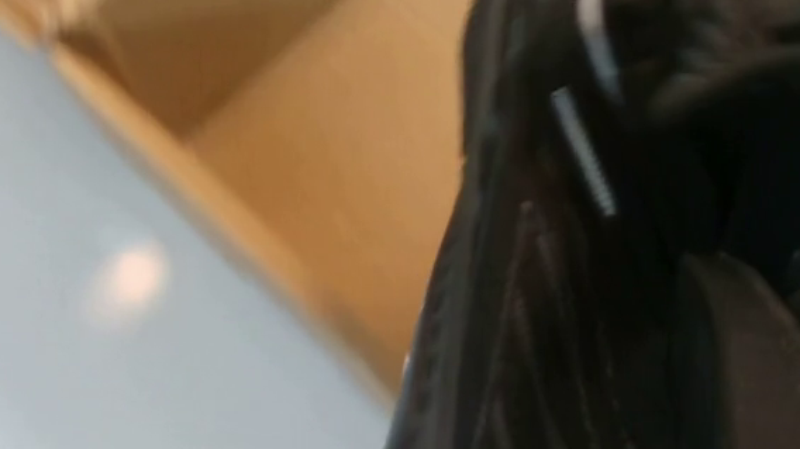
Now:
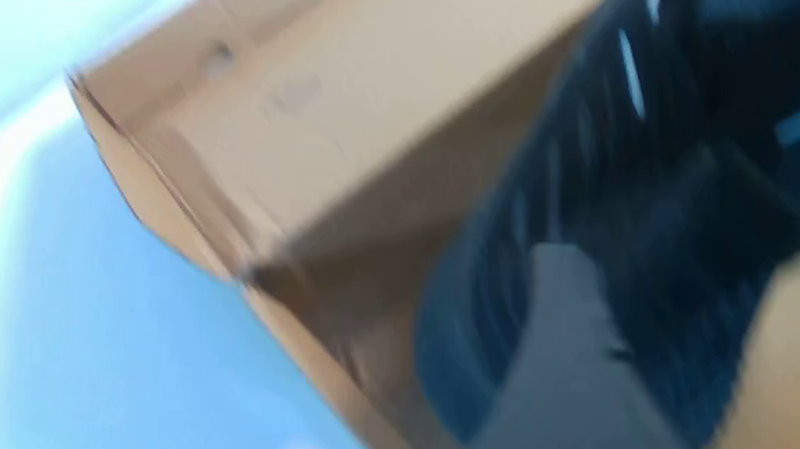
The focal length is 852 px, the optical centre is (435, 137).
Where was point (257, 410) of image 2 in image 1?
[66, 195]
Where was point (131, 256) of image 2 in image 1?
out of view
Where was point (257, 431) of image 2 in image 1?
[68, 214]
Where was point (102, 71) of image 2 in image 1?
out of view
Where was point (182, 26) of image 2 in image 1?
out of view
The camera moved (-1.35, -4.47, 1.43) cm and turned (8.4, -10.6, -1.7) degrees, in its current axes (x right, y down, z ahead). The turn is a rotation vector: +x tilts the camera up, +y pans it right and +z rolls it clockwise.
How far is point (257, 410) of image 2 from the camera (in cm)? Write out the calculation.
Same point in image 1: (66, 195)
Lens distortion: small
With the camera's turn undone = (66, 195) rotated by (-8.4, 10.6, 1.7) degrees = (233, 307)
Disparity in y = 307 − 410 = -103 px
Pixels from centre = 307 − 137 = 170 px
Depth = (focal length × move down − pixels from centre × move ahead) ÷ disparity = (852 × (-4.47) − 170 × 1.43) ÷ (-103) = (-3808.44 − 243.1) ÷ (-103) = -4051.54 ÷ (-103) = 39.3 cm
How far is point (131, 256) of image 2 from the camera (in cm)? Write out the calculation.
Same point in image 1: out of view, so can't triangulate
Depth by eye ≈ 44.7 cm
